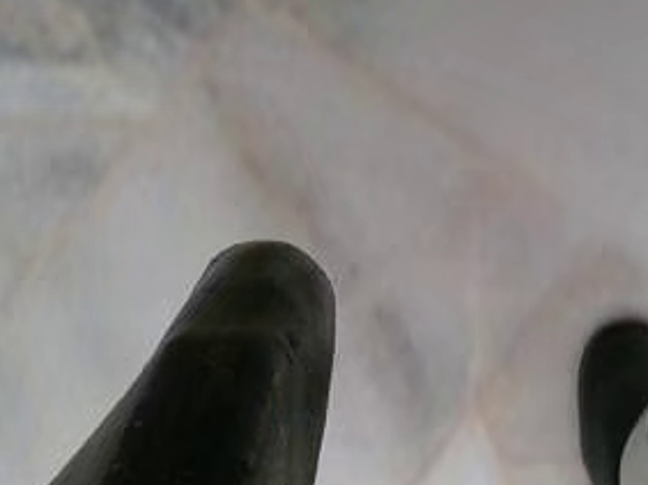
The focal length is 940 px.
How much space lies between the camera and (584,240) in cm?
60.2

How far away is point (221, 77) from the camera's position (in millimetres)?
661

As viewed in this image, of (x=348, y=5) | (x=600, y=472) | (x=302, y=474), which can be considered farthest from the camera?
(x=348, y=5)

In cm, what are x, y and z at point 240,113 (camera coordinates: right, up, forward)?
(-5.7, 8.8, 65.6)

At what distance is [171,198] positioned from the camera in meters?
0.662

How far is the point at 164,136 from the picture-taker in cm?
66.6

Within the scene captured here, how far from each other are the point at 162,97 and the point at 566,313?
1.031ft

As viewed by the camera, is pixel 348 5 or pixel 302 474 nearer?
pixel 302 474

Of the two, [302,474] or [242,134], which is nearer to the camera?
[302,474]

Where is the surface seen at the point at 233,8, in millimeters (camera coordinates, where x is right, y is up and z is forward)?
(-62, 163, 663)

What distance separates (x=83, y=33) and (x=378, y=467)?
0.364 m

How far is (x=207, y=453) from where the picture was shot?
0.215ft

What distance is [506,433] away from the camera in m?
0.605

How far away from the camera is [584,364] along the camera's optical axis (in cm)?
59.5

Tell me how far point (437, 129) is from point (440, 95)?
2.4 cm

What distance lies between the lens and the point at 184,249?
658 millimetres

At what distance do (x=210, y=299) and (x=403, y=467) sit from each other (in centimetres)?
55.4

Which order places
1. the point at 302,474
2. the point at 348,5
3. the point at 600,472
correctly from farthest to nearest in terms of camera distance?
the point at 348,5, the point at 600,472, the point at 302,474

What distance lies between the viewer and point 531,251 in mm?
609

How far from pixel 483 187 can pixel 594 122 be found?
85mm

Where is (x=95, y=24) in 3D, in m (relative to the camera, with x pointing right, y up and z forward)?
(-0.159, 0.153, 0.683)

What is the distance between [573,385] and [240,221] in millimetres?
249

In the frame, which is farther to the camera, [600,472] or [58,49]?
[58,49]
